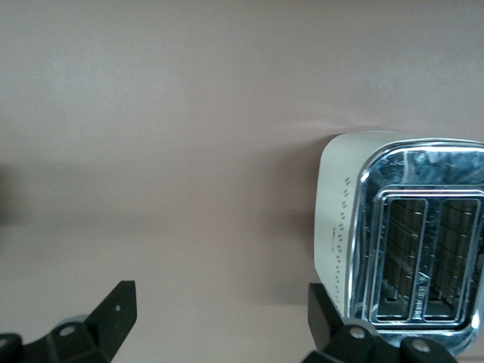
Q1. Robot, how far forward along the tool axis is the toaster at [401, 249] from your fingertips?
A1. ~16.2 centimetres

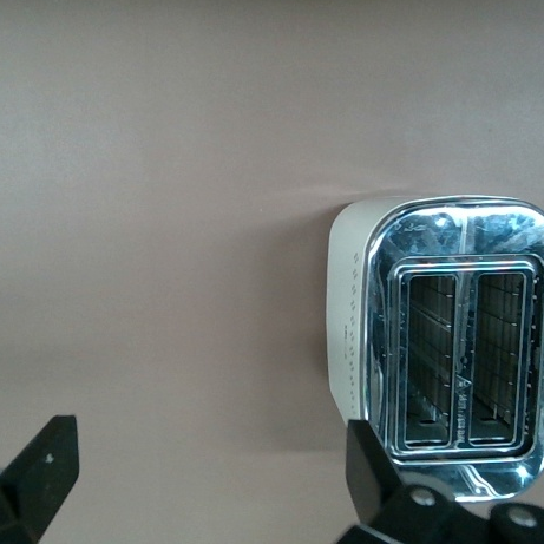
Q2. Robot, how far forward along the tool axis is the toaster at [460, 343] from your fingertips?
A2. ~18.8 centimetres

